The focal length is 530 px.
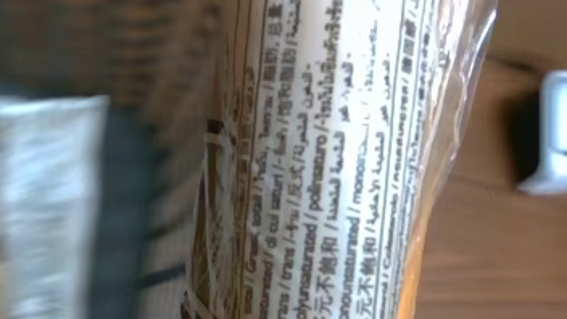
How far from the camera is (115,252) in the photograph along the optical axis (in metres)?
0.416

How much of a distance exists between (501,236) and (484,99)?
0.552ft

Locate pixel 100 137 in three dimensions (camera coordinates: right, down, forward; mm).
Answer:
(-151, -18, 433)

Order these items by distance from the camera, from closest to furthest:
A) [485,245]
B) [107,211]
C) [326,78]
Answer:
[326,78] < [107,211] < [485,245]

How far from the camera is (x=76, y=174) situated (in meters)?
0.412

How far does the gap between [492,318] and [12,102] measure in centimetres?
50.5

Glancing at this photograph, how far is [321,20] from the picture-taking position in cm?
5.8

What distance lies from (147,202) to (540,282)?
443mm

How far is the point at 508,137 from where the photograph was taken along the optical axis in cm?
63.5

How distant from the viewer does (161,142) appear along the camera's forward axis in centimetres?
44.3

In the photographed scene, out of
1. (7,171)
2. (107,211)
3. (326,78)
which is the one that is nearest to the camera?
(326,78)

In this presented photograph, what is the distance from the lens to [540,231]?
606 millimetres

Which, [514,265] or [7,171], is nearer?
[7,171]

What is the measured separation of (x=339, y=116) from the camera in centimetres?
5.8

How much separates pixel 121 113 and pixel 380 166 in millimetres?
409

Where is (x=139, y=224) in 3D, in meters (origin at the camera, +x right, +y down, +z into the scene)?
(-0.118, 0.054, 0.427)

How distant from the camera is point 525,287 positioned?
576 millimetres

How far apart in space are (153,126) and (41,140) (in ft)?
0.290

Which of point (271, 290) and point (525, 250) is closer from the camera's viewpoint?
point (271, 290)

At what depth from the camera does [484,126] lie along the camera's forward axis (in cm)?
62.7

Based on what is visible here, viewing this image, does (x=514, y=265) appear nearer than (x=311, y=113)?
No

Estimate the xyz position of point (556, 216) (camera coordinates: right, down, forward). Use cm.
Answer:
(32.7, 6.9, 62.1)
